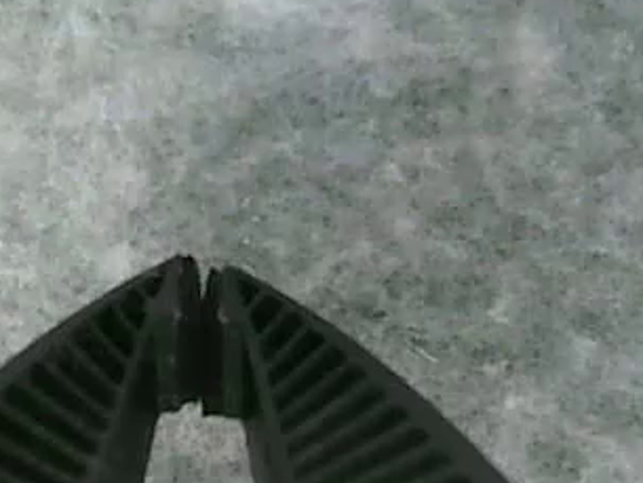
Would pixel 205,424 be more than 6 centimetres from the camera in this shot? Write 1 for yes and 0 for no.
1
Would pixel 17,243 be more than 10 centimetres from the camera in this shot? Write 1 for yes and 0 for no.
1
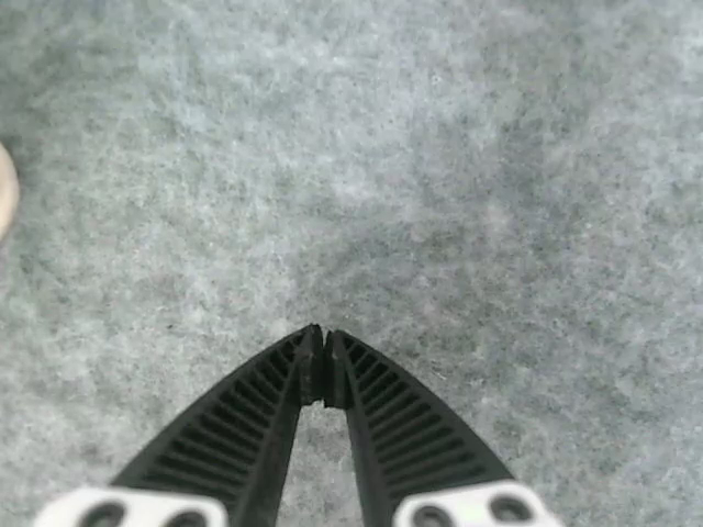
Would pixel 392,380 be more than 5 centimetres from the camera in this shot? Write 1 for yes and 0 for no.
1
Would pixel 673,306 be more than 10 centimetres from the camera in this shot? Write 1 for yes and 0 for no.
1
